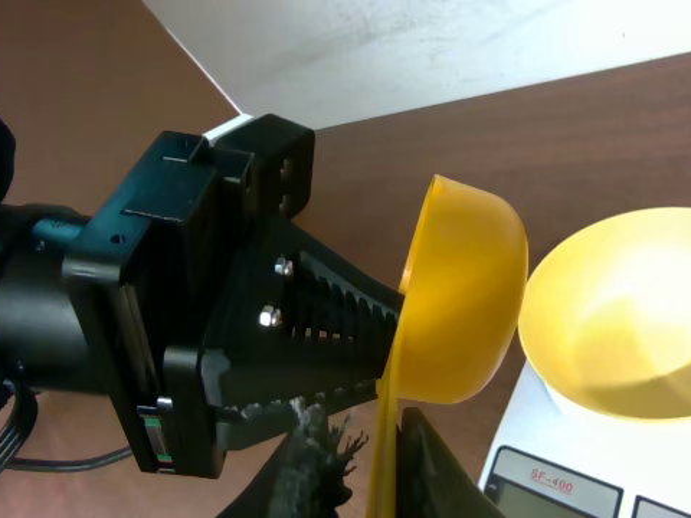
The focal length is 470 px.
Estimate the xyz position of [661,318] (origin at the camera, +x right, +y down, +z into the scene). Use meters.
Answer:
(0.172, 0.033, 0.244)

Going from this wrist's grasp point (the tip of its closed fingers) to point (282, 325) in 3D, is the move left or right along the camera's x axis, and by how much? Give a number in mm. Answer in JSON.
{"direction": "left", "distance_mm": 22}

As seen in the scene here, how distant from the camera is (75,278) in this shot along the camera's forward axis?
0.332 feet

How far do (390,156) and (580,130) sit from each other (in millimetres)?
254

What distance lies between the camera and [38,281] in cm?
12.8

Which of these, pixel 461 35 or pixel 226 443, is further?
pixel 461 35

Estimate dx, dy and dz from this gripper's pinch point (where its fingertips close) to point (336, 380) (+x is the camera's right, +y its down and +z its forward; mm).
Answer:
(-7, 0, 41)

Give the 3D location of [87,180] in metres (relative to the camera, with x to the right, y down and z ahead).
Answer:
(-0.423, -0.129, 0.784)

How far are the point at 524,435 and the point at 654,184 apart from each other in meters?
0.234

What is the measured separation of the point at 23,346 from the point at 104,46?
2.713ft

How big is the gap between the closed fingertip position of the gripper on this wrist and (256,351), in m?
0.041

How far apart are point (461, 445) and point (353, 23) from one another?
553 mm

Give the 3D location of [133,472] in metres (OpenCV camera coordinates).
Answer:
(-0.221, 0.224, 0.496)

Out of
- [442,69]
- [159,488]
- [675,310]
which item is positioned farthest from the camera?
[442,69]

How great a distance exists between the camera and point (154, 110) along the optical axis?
0.849m

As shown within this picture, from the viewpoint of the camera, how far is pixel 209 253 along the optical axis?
0.134 metres

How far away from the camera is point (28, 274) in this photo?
0.129 metres

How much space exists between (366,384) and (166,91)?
86.4cm

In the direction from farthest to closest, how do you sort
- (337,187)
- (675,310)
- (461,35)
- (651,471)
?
(337,187) > (461,35) > (675,310) > (651,471)

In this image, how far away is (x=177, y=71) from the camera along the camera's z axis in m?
0.876

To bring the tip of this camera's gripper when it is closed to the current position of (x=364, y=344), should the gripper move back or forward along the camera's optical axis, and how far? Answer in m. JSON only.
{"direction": "forward", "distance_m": 0.044}

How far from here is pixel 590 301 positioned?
0.271m

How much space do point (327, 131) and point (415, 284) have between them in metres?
0.752

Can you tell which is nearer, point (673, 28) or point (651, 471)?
point (651, 471)

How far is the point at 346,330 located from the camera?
14.2 cm

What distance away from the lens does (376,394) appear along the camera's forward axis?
0.475ft

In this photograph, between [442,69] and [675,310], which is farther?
[442,69]
